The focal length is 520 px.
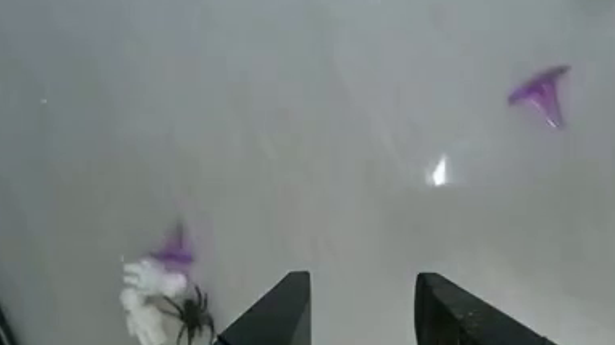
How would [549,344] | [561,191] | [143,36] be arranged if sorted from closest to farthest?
1. [549,344]
2. [561,191]
3. [143,36]

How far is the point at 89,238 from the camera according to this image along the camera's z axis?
0.979ft

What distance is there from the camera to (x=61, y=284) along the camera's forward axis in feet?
1.011

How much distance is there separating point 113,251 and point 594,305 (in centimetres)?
23.8

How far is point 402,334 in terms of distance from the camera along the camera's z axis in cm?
22.8

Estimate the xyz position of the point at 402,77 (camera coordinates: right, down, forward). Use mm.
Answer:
(40, -40, 227)

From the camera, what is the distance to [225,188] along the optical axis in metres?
0.262

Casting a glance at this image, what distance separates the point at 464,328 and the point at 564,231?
0.475 feet

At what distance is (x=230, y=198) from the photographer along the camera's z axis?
0.261m

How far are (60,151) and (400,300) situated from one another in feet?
0.683

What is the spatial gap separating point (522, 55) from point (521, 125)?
0.027 metres

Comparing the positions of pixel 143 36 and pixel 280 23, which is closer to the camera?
pixel 280 23

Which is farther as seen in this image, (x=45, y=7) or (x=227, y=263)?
(x=45, y=7)

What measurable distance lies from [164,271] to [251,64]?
0.113 m

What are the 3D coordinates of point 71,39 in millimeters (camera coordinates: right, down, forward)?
(-129, -72, 300)

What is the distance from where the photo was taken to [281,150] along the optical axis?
0.250 metres

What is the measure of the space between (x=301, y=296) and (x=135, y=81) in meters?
0.221

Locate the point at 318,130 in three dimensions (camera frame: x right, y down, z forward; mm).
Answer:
(5, -18, 242)

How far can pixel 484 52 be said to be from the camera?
0.213m

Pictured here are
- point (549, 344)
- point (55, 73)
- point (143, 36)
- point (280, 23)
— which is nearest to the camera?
point (549, 344)

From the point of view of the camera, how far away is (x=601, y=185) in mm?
197

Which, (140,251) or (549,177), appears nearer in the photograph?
(549,177)

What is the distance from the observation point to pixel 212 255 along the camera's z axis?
0.266m
